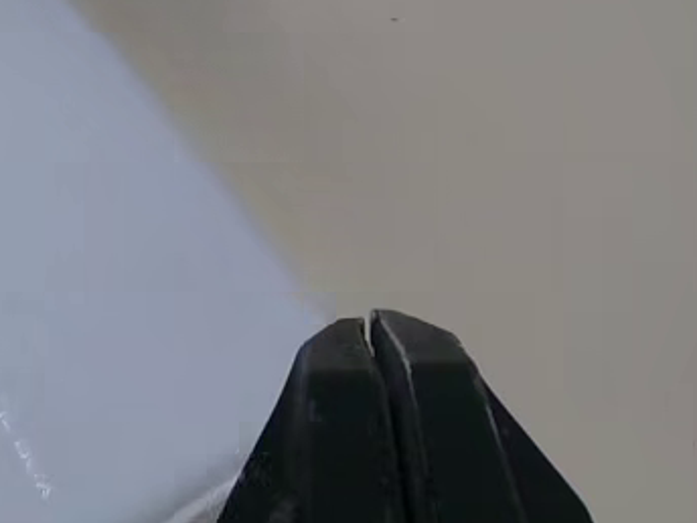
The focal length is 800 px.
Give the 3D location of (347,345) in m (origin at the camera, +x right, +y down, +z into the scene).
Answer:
(0.000, 0.009, 0.083)

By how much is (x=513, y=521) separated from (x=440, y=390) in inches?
0.56

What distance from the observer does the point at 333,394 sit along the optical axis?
0.243 feet

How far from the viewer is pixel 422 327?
0.285 feet

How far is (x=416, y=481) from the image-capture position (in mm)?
65

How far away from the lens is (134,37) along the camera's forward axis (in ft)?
0.810

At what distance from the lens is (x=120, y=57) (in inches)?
9.49

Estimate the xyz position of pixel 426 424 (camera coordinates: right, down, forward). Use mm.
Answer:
(7, 14, 69)

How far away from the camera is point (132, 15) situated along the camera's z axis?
25.2cm

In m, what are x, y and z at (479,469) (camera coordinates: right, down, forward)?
(0.011, 0.017, 0.066)

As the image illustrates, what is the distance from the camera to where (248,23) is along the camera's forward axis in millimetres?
257

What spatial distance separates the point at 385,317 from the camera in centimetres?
9.0

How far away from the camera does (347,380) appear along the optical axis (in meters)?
0.076
